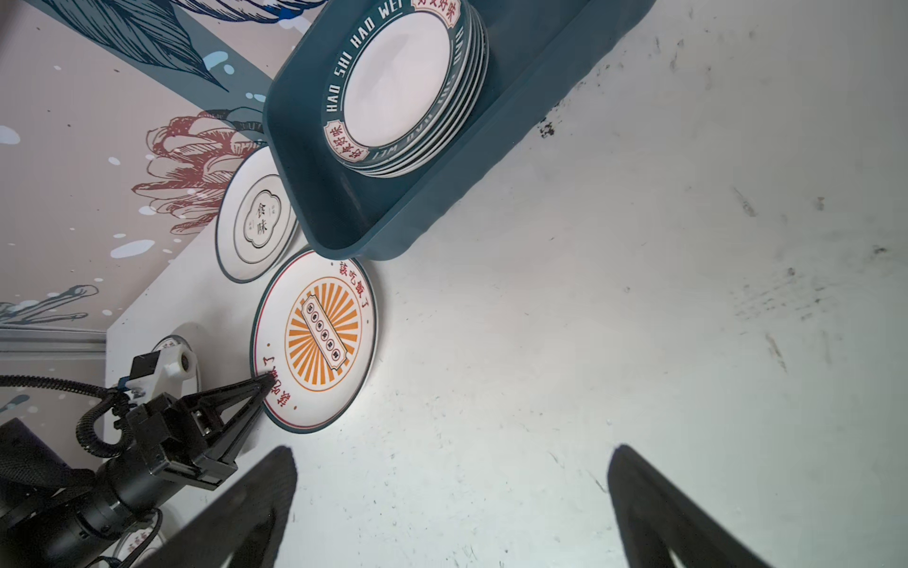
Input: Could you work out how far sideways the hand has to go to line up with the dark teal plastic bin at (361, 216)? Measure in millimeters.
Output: Left 92 mm
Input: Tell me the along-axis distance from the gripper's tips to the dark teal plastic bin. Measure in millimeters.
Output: Approximately 268 mm
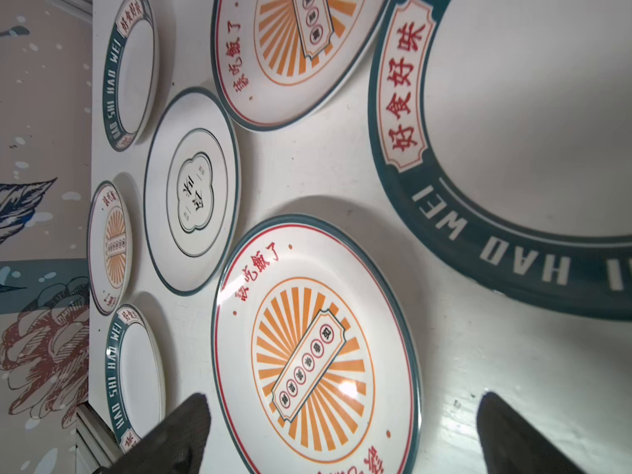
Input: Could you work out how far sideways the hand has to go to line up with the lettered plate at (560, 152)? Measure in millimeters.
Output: Right 91 mm
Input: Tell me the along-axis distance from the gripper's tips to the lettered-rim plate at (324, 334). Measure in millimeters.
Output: Approximately 78 mm
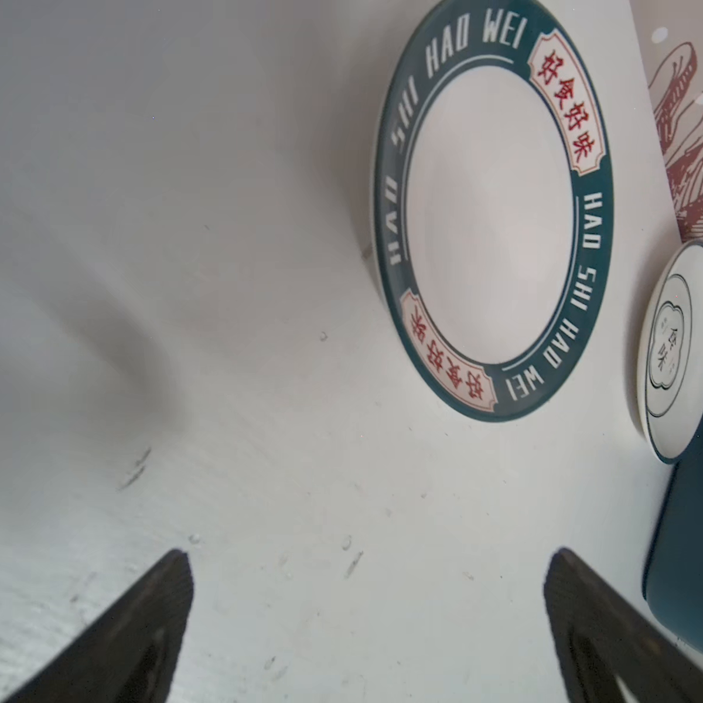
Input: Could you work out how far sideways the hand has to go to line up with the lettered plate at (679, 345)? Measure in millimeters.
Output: Right 293 mm
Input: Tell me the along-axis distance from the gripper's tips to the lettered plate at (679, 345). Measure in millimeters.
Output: Approximately 260 mm
